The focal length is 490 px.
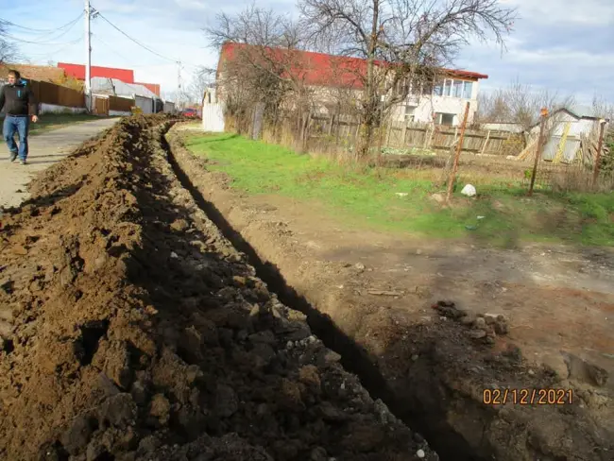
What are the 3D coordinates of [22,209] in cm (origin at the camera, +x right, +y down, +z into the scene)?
(-353, -26, 603)

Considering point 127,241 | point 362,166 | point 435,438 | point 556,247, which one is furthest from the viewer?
point 362,166

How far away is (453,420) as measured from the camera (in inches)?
146

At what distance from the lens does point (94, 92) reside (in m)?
57.7

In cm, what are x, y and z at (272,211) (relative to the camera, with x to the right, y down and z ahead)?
(-65, -36, 912)

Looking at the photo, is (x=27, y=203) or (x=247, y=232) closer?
(x=27, y=203)

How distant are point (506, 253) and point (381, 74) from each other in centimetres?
761

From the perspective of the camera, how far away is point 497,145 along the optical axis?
27.5m

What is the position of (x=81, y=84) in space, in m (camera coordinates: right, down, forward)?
(-24.08, -15.60, 51.97)

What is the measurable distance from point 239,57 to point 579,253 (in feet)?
55.1

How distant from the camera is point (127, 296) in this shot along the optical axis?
3.32 meters

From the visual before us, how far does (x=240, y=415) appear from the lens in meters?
2.67

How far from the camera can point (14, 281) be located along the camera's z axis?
4.06 metres

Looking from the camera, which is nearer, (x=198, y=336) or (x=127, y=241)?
(x=198, y=336)

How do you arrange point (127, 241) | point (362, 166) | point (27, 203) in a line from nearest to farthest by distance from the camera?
point (127, 241)
point (27, 203)
point (362, 166)

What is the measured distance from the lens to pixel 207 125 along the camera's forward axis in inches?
1046

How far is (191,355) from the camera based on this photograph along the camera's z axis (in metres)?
2.95

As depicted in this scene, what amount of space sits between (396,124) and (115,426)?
24404mm

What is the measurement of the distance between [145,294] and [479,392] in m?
2.57

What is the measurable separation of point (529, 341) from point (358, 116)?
446 inches

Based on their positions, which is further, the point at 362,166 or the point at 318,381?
the point at 362,166

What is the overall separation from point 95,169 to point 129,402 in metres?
7.25

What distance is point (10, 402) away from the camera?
243 cm
